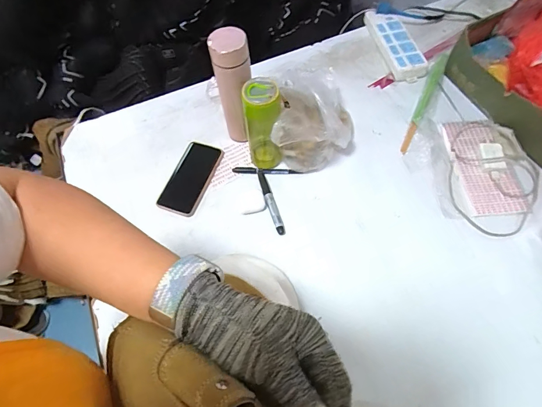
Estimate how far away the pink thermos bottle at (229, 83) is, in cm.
66.8
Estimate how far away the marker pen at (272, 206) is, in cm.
68.1
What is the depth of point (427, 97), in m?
0.783
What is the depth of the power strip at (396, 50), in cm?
85.9
